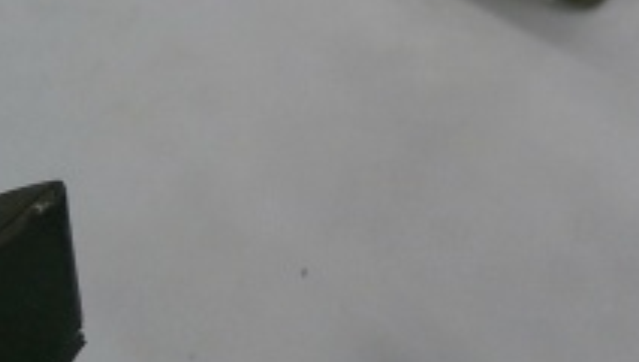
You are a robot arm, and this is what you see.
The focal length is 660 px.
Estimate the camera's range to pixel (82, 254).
173 mm, roughly.
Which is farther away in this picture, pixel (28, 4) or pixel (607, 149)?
Pixel (28, 4) is further.
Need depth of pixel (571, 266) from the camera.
I'd estimate 169 mm.
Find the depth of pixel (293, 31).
The depth is 213 mm.
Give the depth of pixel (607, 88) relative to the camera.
199 mm from the camera.
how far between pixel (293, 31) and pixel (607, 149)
Roughly 104 mm.
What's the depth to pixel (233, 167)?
The depth is 187 mm.
